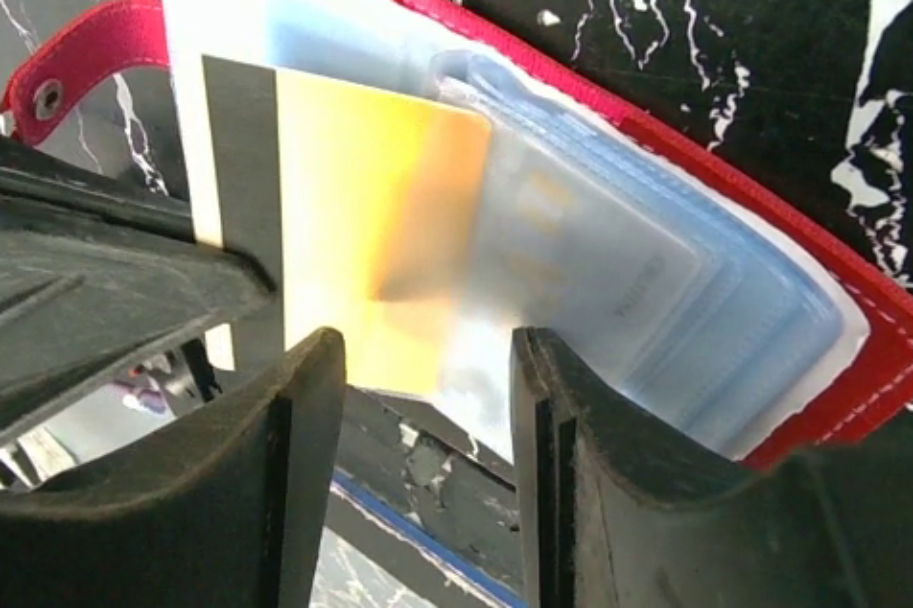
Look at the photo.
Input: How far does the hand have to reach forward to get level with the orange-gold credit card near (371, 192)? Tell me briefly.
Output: About 0.017 m along the axis.
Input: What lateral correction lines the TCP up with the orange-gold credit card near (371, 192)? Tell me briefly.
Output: That's 0.010 m left.
